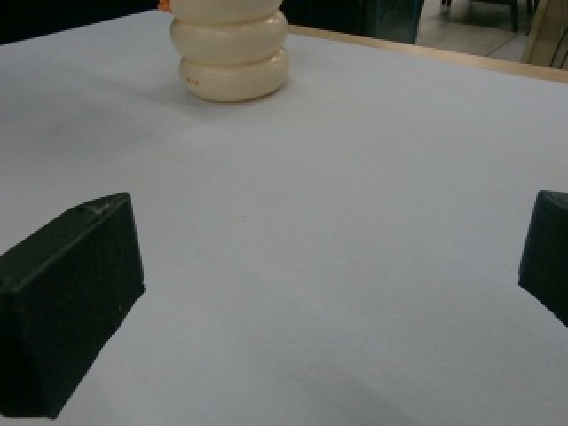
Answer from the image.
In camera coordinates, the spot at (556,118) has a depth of 28.4cm.
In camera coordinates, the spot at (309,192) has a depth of 23.4cm.
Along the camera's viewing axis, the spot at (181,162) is 27.3cm out.
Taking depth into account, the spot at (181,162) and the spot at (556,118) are 28.3cm apart.
